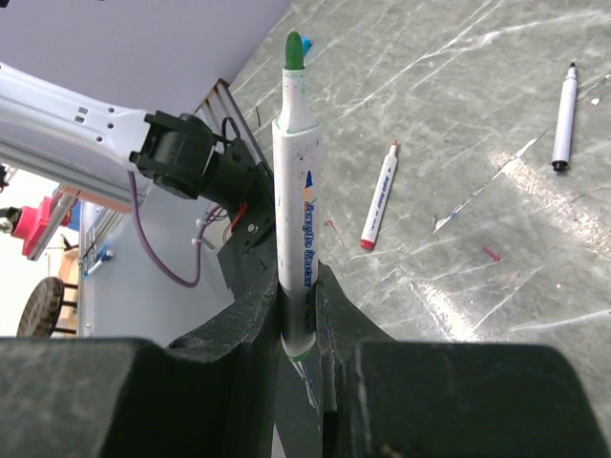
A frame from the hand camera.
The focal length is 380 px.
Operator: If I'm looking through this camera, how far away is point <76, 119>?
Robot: 390 mm.
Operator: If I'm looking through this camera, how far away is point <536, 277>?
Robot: 257 mm.
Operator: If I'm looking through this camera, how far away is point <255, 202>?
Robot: 491 mm.
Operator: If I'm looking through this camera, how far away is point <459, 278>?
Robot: 292 mm.
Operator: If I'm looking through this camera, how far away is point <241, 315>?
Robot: 93 mm.
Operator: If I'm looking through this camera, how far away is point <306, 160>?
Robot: 96 mm.
